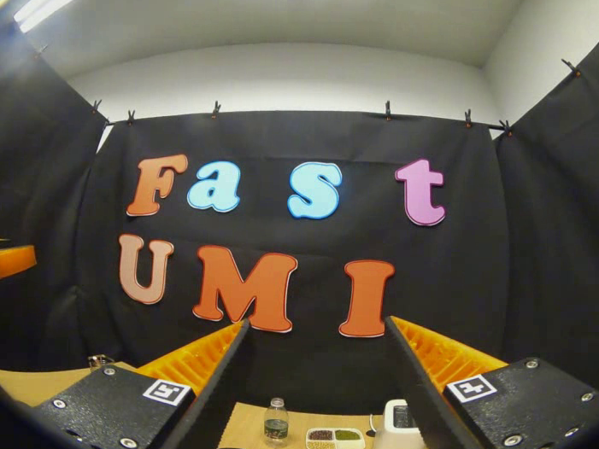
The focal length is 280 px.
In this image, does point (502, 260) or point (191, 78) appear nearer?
point (502, 260)

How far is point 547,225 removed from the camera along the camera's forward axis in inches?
23.93

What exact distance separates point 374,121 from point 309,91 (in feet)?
2.76

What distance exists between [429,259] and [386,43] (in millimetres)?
1866

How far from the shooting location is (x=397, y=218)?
0.85 m

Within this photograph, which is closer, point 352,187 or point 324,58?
point 352,187

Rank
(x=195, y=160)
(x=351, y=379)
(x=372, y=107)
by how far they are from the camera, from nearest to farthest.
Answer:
1. (x=351, y=379)
2. (x=195, y=160)
3. (x=372, y=107)

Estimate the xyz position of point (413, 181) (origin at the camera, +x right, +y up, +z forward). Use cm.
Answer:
(37.6, 16.3, 87.2)

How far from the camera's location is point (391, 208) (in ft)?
2.82

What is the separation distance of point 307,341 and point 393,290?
313 millimetres

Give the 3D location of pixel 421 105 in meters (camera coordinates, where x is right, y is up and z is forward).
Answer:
(0.746, 0.832, 1.476)

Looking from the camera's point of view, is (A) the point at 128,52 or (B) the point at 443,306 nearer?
(B) the point at 443,306

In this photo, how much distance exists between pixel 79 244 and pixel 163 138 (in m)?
0.61

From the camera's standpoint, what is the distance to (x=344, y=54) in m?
1.68

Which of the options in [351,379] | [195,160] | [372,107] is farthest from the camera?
[372,107]

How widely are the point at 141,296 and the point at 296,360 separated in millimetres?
577

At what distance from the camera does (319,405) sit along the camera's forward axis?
711mm

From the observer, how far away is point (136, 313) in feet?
2.75

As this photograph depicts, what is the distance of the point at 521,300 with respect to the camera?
2.175 ft

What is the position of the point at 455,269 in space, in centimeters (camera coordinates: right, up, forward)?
(48.0, -15.8, 77.0)

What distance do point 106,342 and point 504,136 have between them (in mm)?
1751

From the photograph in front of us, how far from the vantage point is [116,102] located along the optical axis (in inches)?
69.60

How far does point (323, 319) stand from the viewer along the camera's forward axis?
796mm
